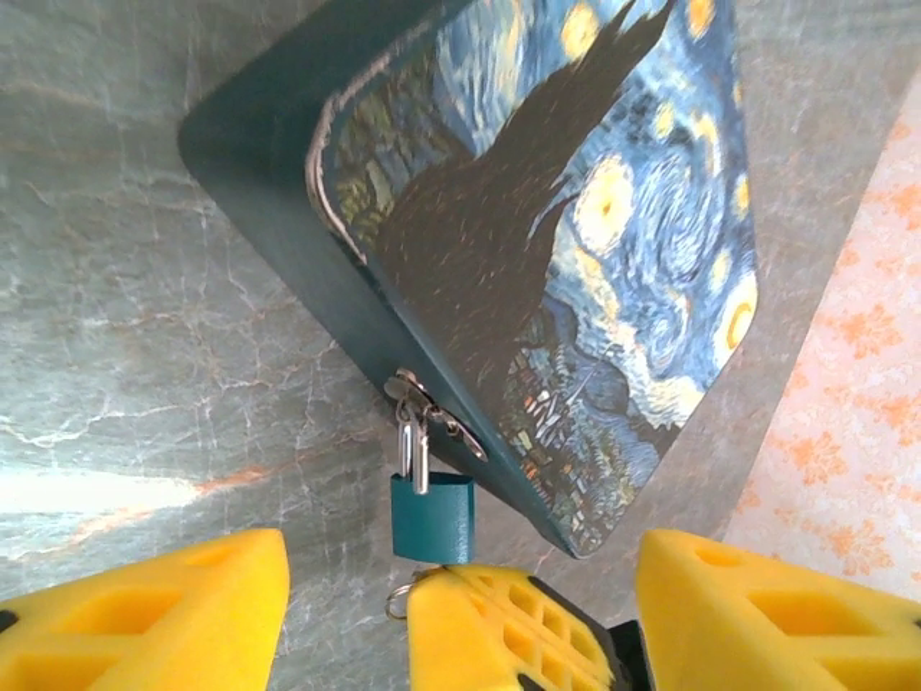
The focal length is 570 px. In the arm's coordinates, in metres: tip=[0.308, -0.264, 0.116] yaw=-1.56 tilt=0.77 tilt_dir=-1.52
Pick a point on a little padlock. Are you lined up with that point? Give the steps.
Little padlock: pixel (430, 518)
Going straight down, the gripper lands at: (214, 365)
Error right in the picture ≈ 0.032 m
Error up in the picture ≈ -0.040 m
Picture right, in the arm's axes = (cos(yaw), sin(yaw)) = (cos(-1.56), sin(-1.56)) = (0.011, -1.000)
Picture up, in the arm's axes = (-sin(yaw), cos(yaw)) = (1.000, 0.011)
Move = error right * picture right + error up * picture up = 0.032 * (0.011, -1.000) + (-0.040) * (1.000, 0.011) = (-0.040, -0.032) m
Target = tip + move = (0.308, -0.264) + (-0.040, -0.032) = (0.268, -0.296) m
Length of the move = sqrt((-0.040)^2 + (-0.032)^2) = 0.051 m
Lined up (within 0.02 m)? 0.051 >= 0.02, so no
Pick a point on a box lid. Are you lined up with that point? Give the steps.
Box lid: pixel (576, 259)
Going straight down, the gripper lands at: (214, 365)
Error right in the picture ≈ 0.064 m
Error up in the picture ≈ 0.032 m
Picture right, in the arm's axes = (cos(yaw), sin(yaw)) = (cos(-1.56), sin(-1.56)) = (0.011, -1.000)
Picture up, in the arm's axes = (-sin(yaw), cos(yaw)) = (1.000, 0.011)
Move = error right * picture right + error up * picture up = 0.064 * (0.011, -1.000) + 0.032 * (1.000, 0.011) = (0.033, -0.064) m
Target = tip + move = (0.308, -0.264) + (0.033, -0.064) = (0.341, -0.328) m
Length of the move = sqrt(0.033^2 + (-0.064)^2) = 0.072 m
Lined up (within 0.02 m)? 0.072 >= 0.02, so no
